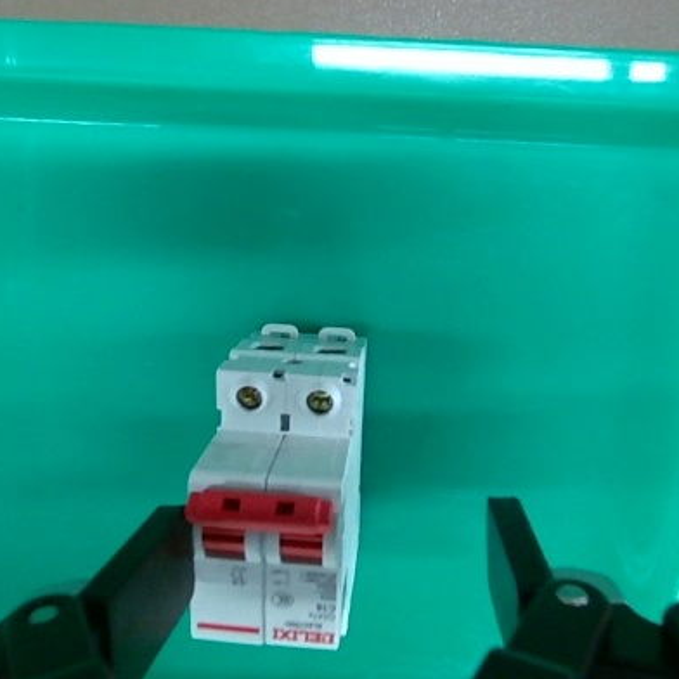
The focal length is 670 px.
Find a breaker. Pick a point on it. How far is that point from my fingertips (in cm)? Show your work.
Where the fingertips would meet: pixel (337, 523), depth ≈ 16.4 cm
Breaker: pixel (279, 487), depth ≈ 15.2 cm
Forward = object depth − fingertip depth = 15.2 − 16.4 = -1.2 cm
Right of the fingertips ≈ -1.2 cm
Down from the fingertips ≈ -1.3 cm
Distance = √(forward² + right² + down²) = √((-1.2)² + (-1.2)² + (-1.3)²) = 2.1 cm
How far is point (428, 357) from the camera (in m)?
0.212
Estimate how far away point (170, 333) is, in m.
0.209
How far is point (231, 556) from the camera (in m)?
0.151
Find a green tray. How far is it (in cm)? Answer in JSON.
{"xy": [655, 314], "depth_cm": 20.9}
